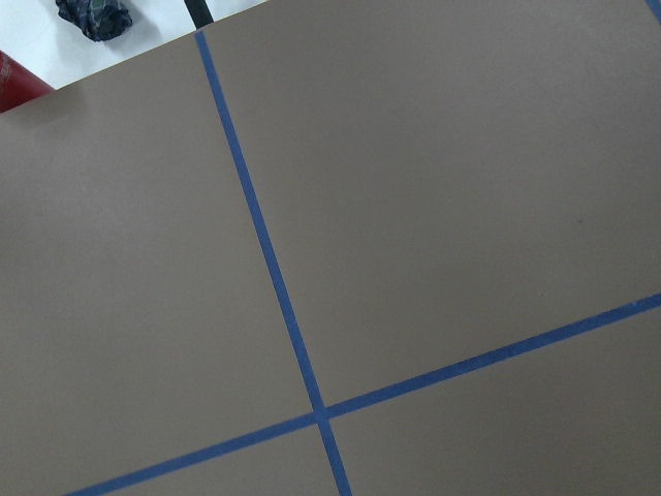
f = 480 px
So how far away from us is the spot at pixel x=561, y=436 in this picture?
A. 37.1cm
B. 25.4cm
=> A. 37.1cm
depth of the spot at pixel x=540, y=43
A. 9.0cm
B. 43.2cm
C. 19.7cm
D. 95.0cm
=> B. 43.2cm
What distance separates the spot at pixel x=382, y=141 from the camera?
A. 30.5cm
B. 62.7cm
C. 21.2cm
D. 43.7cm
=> D. 43.7cm
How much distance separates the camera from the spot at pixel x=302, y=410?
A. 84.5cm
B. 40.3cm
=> B. 40.3cm
